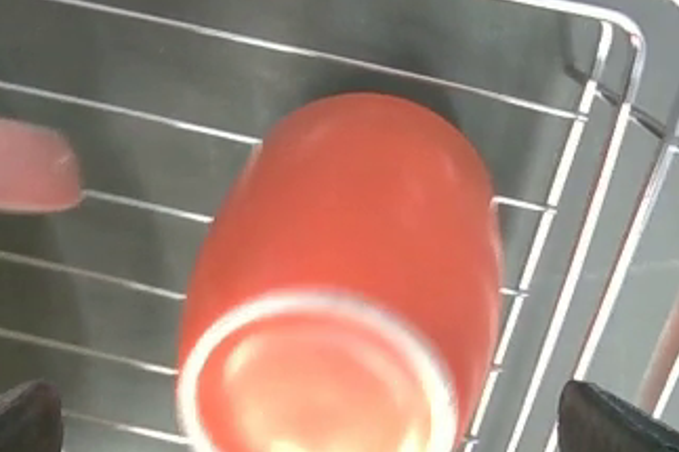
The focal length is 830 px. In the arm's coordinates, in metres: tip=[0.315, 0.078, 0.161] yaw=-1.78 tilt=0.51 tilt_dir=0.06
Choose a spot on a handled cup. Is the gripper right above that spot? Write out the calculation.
Handled cup: at (341, 312)
Spot straight below the gripper: (321, 360)
Error right in the image ~ 0.004 m
Error up in the image ~ 0.011 m
Image right, in the arm's axes = (cos(yaw), sin(yaw)) = (cos(-1.78), sin(-1.78)) = (-0.208, -0.978)
Image up, in the arm's axes = (-sin(yaw), cos(yaw)) = (0.978, -0.208)
Move = error right * image right + error up * image up = 0.004 * (-0.208, -0.978) + 0.011 * (0.978, -0.208) = (0.010, -0.006) m
Goal = tip + move = (0.315, 0.078) + (0.010, -0.006) = (0.325, 0.072) m
Length of the move = sqrt(0.010**2 + (-0.006)**2) = 0.012 m
Lined up (within 0.02 m)? 0.012 < 0.02, so yes
